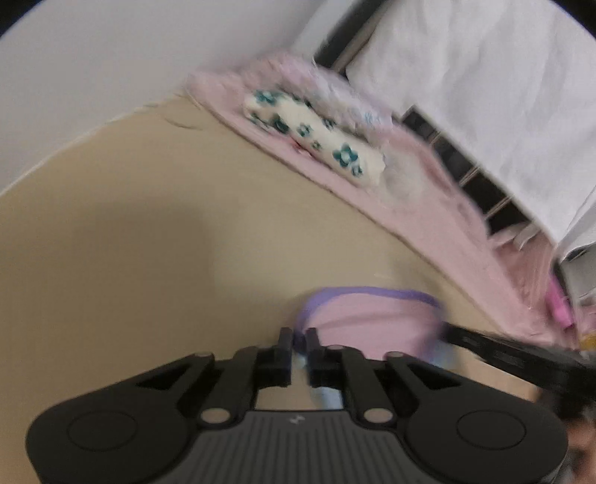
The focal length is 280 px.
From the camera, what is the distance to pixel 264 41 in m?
0.37

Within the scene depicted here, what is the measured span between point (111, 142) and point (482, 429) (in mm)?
292

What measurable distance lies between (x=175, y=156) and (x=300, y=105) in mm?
152

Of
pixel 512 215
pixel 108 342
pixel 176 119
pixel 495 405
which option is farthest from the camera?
pixel 512 215

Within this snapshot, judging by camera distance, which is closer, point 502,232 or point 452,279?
point 452,279

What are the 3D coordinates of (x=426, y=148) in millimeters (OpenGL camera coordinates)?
(269, 260, -504)

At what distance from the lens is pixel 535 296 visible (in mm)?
517

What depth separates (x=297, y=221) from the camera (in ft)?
0.85

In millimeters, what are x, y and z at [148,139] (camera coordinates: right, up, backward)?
(-139, 123, -211)

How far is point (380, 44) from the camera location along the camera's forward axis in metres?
0.36

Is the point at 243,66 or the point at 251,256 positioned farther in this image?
the point at 243,66

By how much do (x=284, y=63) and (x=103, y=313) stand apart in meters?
0.29

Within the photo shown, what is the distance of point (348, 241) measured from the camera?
0.937 ft

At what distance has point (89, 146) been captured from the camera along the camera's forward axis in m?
0.17

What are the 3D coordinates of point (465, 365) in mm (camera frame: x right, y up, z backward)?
(207, -116, -289)

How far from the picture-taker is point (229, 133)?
27.9 cm

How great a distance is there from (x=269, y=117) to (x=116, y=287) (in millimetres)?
243

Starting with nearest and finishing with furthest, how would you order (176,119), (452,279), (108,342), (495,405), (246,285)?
1. (495,405)
2. (108,342)
3. (246,285)
4. (176,119)
5. (452,279)

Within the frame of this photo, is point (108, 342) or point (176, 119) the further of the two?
point (176, 119)

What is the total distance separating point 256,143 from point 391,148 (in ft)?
0.73

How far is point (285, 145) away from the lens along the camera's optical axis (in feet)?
0.97

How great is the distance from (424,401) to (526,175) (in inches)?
25.29

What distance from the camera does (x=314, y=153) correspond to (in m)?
0.30
